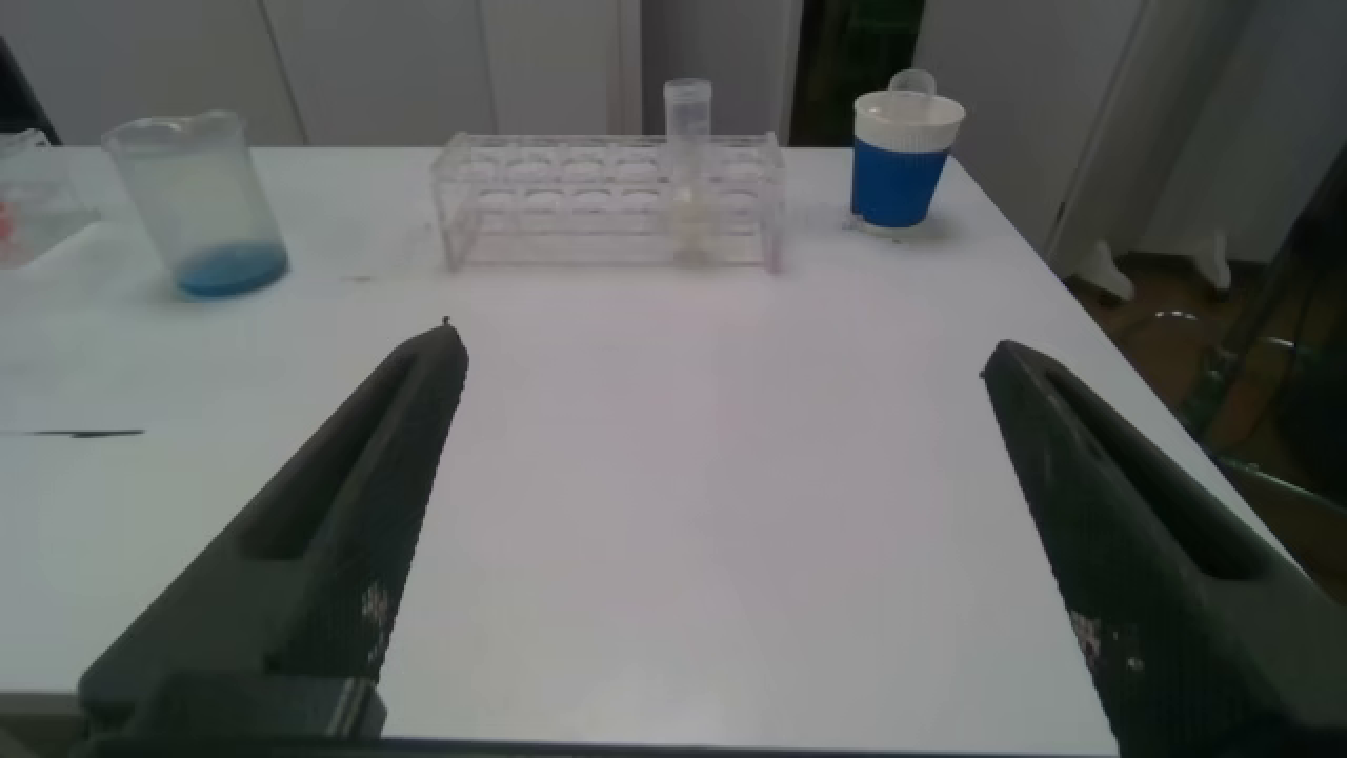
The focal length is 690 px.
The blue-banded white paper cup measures seven centimetres across.
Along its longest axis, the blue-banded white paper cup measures twelve centimetres.
